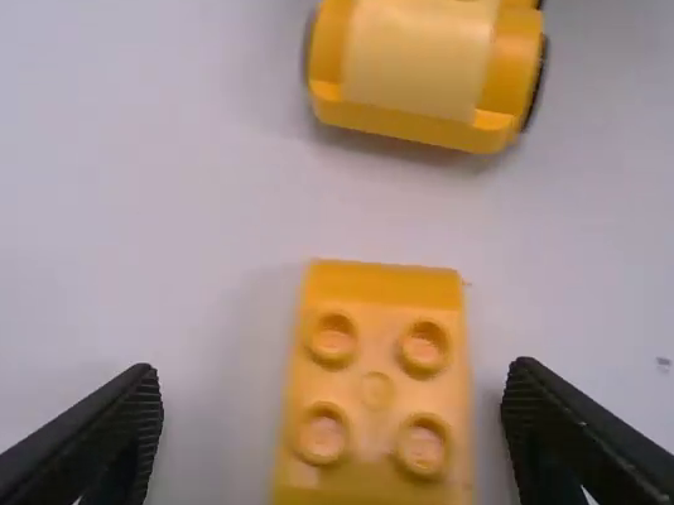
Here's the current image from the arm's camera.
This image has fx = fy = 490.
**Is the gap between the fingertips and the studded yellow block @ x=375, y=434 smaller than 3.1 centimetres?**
yes

